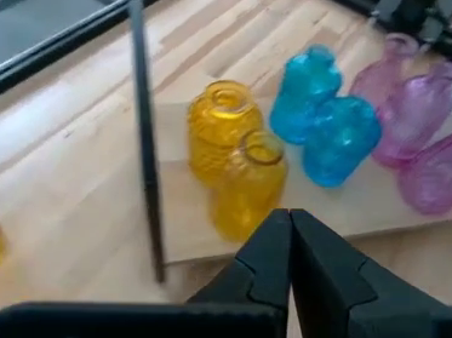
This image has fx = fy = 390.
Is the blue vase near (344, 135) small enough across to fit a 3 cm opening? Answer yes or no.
no

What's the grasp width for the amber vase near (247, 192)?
About 5.5 cm.

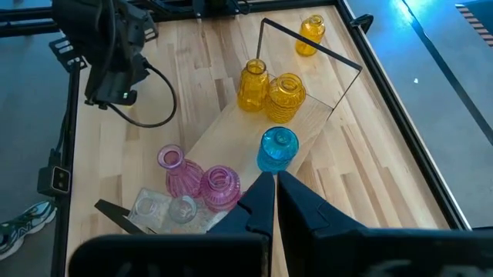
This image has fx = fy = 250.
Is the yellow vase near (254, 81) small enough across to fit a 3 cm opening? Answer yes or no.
no

